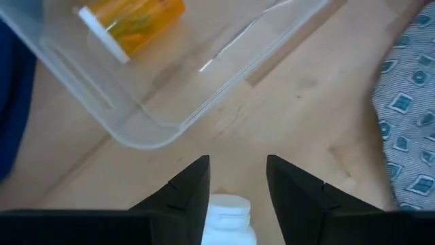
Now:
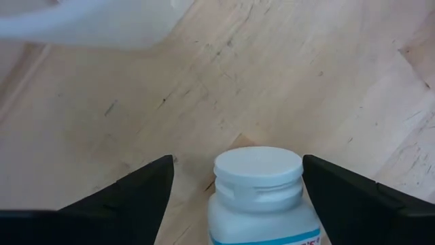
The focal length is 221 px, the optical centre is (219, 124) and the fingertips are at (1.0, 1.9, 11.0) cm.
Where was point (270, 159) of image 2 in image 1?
[232, 203]
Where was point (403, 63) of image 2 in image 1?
[329, 157]
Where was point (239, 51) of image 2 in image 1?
[227, 137]
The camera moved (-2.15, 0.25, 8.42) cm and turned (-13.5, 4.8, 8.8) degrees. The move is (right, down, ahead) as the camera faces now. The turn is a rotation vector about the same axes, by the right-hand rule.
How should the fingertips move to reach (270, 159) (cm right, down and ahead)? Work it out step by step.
Match in image 1: (232, 203)
Lens distortion: small
Corrected for the turn = (232, 203) rotated by (13.5, -4.8, -8.8) degrees = (221, 147)
Parallax in x = 221 - 270 = -49 px
Pixels from centre = 221 - 219 = 2 px
Depth = (focal length * move right - pixels from centre * move ahead) / parallax = (221 * (-2.15) - 2 * 8.42) / (-49) = (-475.15 - 16.84) / (-49) = -491.99 / (-49) = 10.0 cm
Right of the camera = (x - centre x) * depth / focal length = (270 - 219) * 10.0 / 221 = 2.3 cm
Down from the camera = (y - centre y) * depth / focal length = (159 - 124) * 10.0 / 221 = 1.6 cm
Offset = (right, down, depth) - fingertips = (2.3, 1.6, 10.0) - (1.0, 1.9, 11.0) = (1.3, -0.3, -1.0) cm
Between the fingers? yes
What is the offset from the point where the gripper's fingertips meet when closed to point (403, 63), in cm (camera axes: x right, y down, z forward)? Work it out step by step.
Match in image 1: (329, 157)
Lens distortion: small
Corrected for the turn = (329, 157) rotated by (13.5, -4.8, -8.8) degrees = (307, 89)
Parallax in x = 307 - 403 = -96 px
Pixels from centre = 307 - 219 = 88 px
Depth = (focal length * move right - pixels from centre * move ahead) / parallax = (221 * (-2.15) - 88 * 8.42) / (-96) = (-475.15 - 740.96) / (-96) = -1216.11 / (-96) = 12.7 cm
Right of the camera ≈ 10.7 cm
Down from the camera ≈ -3.6 cm
Offset = (right, down, depth) - fingertips = (10.7, -3.6, 12.7) - (1.0, 1.9, 11.0) = (9.7, -5.5, 1.7) cm
Between the fingers? no
